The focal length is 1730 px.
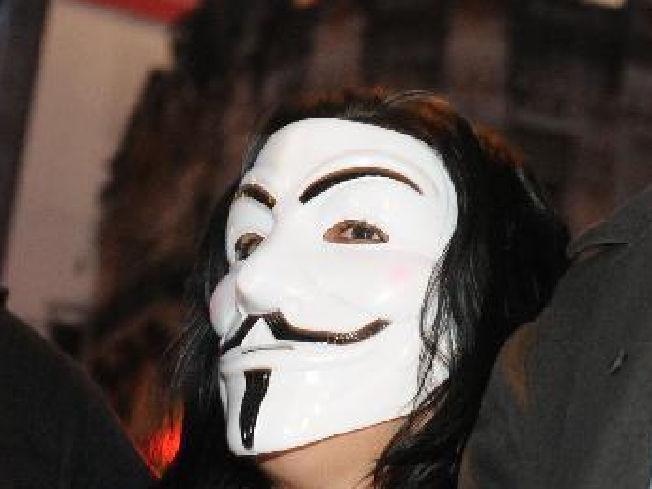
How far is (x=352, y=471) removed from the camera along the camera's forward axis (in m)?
3.63

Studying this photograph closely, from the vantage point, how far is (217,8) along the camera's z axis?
16.4 metres

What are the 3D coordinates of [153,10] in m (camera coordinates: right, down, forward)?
(-1.45, -1.96, 14.38)

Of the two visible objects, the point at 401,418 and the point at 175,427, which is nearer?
the point at 401,418

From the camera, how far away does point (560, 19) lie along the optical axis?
1899 cm

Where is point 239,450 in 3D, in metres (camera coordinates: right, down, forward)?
(-0.18, 0.41, 3.52)

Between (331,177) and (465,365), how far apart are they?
1.61ft

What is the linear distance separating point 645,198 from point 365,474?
964 mm

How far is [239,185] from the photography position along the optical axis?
390cm

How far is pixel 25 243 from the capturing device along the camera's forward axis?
51.2 feet

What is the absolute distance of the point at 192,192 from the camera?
18.7 metres

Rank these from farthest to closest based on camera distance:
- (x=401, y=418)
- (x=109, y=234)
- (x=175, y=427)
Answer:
(x=109, y=234) > (x=175, y=427) > (x=401, y=418)

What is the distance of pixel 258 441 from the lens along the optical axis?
3500 mm

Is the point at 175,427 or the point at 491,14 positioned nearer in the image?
the point at 175,427

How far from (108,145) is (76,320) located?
6.14 feet

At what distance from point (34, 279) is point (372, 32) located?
15.6ft

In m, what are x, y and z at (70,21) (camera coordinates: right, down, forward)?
(-2.11, -1.83, 14.13)

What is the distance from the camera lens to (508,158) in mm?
3943

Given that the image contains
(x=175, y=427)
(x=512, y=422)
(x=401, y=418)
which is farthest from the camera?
(x=175, y=427)

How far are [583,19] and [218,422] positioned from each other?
1598 cm

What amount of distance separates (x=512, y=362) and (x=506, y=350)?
0.06 meters

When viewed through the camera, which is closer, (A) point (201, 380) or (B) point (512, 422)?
(B) point (512, 422)

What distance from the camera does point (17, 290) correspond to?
15350 mm
